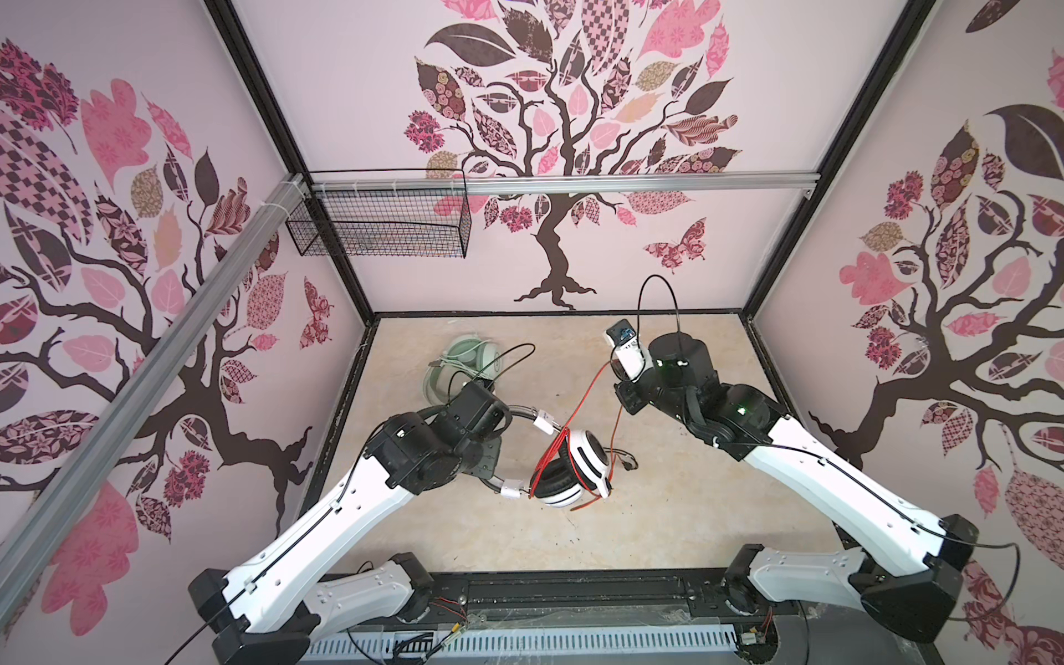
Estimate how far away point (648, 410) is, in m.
1.02
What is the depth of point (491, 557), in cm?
81.0
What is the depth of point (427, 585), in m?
0.66
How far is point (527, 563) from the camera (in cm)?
80.2
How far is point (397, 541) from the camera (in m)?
0.82
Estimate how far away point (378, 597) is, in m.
0.57
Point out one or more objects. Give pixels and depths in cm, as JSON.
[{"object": "black base mounting rail", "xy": [504, 599], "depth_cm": 76.9}]
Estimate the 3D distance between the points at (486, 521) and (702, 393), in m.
0.57
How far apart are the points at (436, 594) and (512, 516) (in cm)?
19.9
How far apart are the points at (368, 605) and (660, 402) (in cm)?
50.0
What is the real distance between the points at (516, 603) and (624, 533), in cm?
25.3
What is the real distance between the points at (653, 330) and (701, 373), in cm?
70.9
